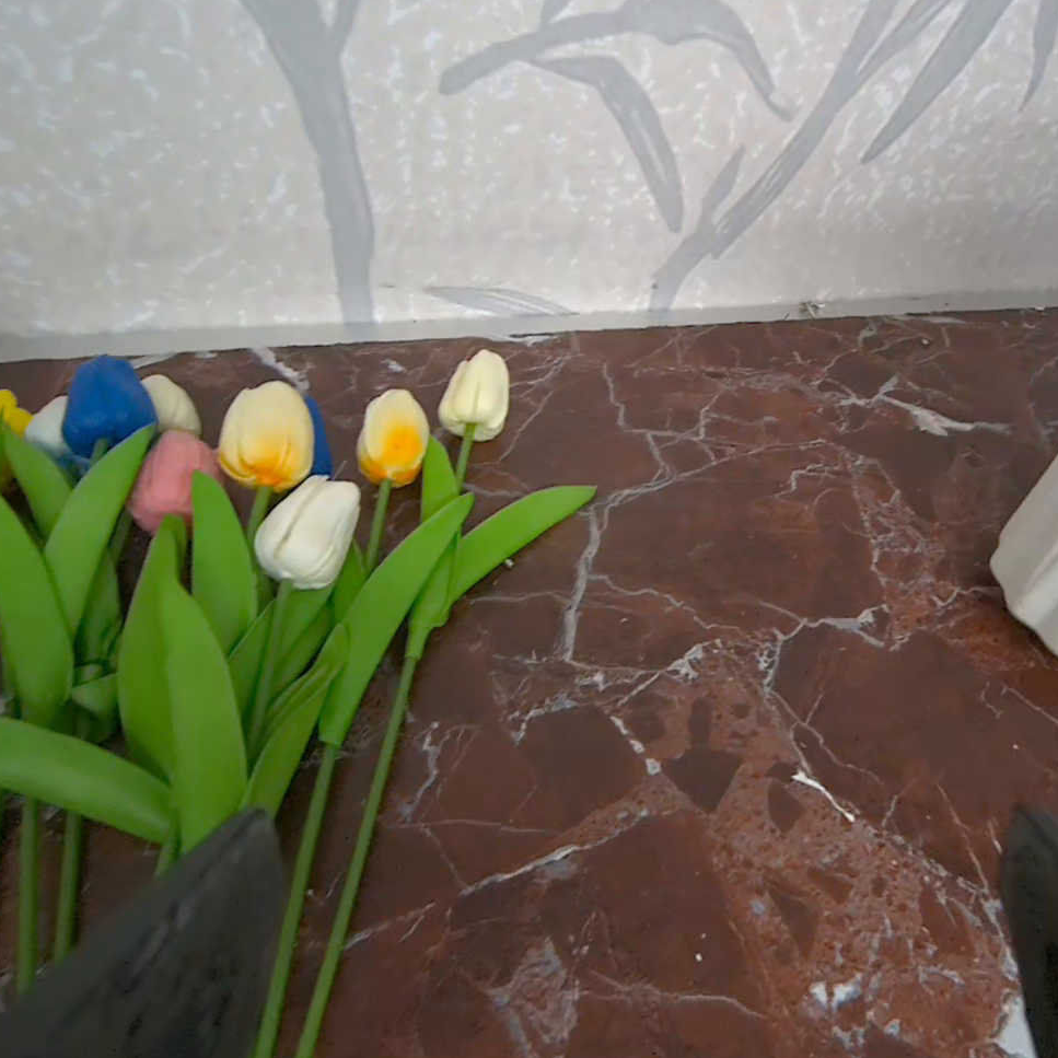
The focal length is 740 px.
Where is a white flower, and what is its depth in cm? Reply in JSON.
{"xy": [477, 395], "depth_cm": 37.4}
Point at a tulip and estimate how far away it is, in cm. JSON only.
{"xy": [302, 541], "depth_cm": 28.8}
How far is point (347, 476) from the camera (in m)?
0.37
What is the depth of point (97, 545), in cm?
28.7
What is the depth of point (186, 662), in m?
0.24
